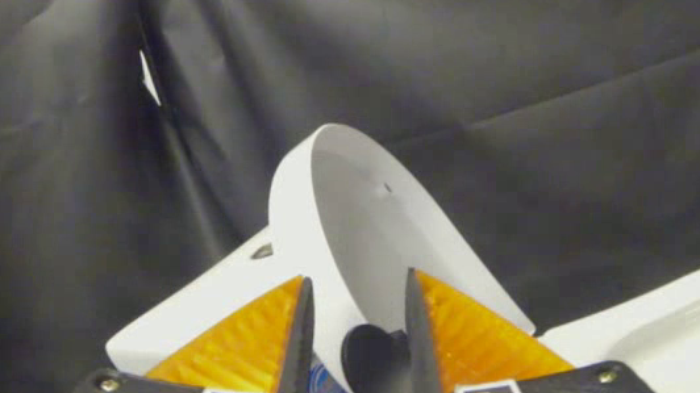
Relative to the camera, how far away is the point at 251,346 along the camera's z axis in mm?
102

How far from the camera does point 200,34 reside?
2.113ft

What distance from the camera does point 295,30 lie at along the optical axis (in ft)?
2.27

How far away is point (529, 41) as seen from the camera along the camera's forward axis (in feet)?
2.02

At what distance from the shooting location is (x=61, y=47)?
0.48 meters

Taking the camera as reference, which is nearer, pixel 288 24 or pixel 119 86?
pixel 119 86

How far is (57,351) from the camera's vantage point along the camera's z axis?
18.88 inches

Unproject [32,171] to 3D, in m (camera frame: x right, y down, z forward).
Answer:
(-0.418, -0.013, 0.459)

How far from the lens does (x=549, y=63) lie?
62.1 cm

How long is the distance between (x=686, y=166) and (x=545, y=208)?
0.28 m

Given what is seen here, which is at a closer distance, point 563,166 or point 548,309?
point 563,166

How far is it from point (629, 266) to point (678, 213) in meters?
0.15

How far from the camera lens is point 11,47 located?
0.42 m

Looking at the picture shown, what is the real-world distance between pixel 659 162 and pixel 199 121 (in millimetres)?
793

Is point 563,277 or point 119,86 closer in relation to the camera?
point 119,86

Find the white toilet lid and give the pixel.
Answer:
[362, 241]

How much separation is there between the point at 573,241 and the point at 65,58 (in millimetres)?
895

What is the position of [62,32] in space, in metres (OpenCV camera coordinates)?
(-0.425, -0.247, 0.483)
